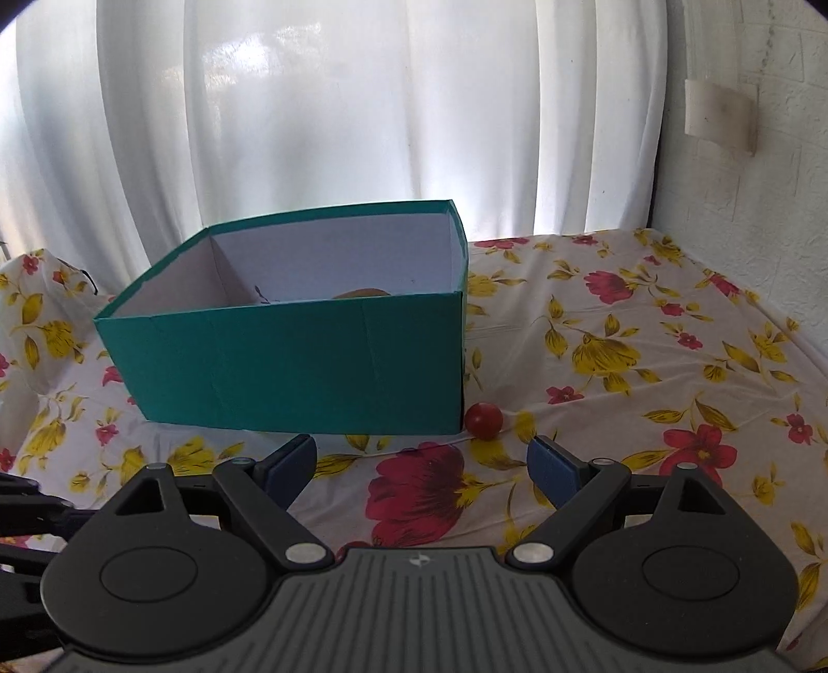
> From this photo, how wide is the tomato at pixel (484, 419) in mm? Tell me briefly.
I'd estimate 26 mm.
> Give the depth of the teal box relative to the camera. In mm, please. Tell me briefly.
218 mm from the camera.
> How far into the scene is the tomato at pixel (484, 419), counting from the camera in mm? Tell me briefly.
Estimated at 252 mm.
> How much is the distance from the tomato at pixel (484, 419) to the teal box at pixel (234, 333) in mm? Tell me briefly.
It comes to 170 mm.
